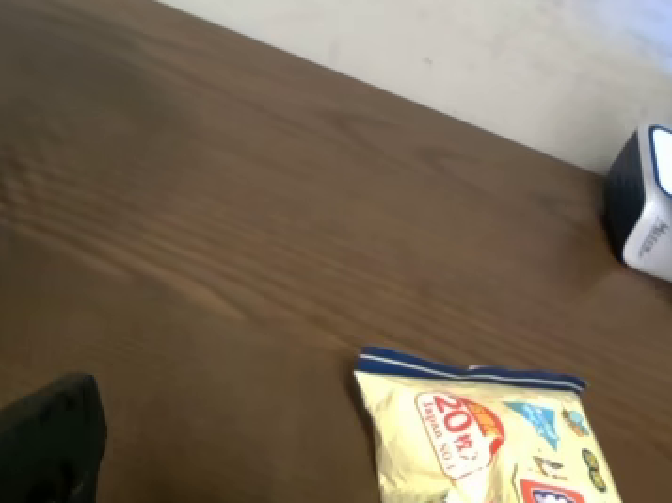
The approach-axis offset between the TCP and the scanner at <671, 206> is 358 mm.
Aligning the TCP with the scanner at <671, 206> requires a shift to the right.
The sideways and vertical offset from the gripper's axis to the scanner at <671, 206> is 223 mm right and 148 mm down.
